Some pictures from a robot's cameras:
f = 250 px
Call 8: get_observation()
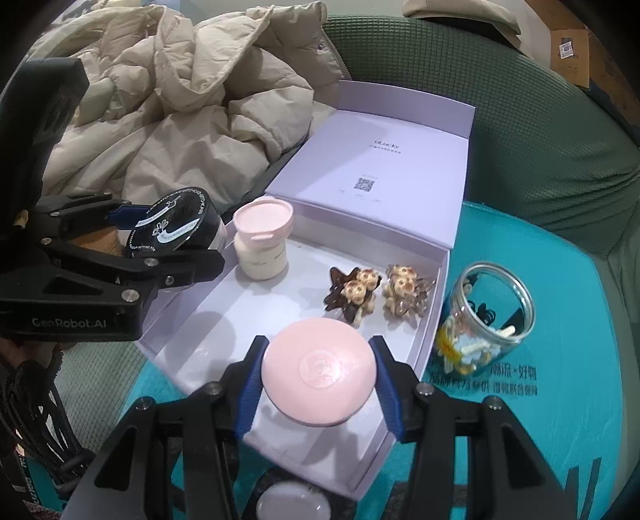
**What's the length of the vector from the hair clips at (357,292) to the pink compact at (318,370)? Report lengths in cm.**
About 11.5 cm, straight-line.

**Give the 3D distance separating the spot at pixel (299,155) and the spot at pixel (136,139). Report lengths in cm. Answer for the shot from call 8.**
Looks like 24.0 cm.

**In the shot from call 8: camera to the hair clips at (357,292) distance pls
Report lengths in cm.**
It's about 20.4 cm away.

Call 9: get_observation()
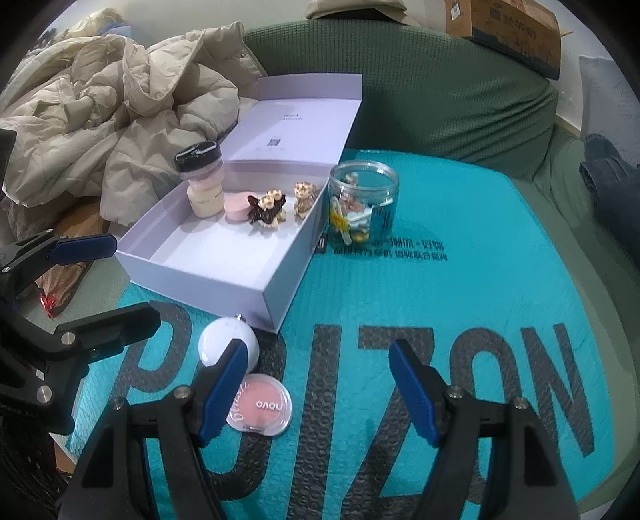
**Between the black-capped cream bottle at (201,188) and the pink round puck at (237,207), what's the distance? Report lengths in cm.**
I'd say 5.9 cm.

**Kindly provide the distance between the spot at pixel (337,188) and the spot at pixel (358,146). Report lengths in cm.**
It comes to 34.3 cm.

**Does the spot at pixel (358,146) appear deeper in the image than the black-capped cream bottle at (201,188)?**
Yes

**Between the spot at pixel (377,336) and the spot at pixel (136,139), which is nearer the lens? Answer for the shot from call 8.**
Looks like the spot at pixel (377,336).

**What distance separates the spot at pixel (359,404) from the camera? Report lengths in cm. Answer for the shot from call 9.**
The depth is 17.2 cm.

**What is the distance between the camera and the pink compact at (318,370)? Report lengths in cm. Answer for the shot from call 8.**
Maybe 9.7 cm.

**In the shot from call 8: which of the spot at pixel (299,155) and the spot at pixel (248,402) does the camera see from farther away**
Looks like the spot at pixel (299,155).

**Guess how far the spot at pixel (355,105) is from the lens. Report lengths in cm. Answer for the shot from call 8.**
I'd estimate 33.3 cm.

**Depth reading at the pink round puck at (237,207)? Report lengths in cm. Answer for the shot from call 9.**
Somewhere near 30.8 cm.

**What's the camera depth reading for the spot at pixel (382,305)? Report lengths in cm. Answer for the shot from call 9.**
Looks like 22.9 cm.

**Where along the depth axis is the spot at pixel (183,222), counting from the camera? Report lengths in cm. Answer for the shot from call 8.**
I'd say 12.3 cm.

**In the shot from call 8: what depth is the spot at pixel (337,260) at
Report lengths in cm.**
28.0 cm or so.

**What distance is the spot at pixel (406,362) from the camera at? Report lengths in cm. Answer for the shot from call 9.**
About 9.5 cm from the camera.

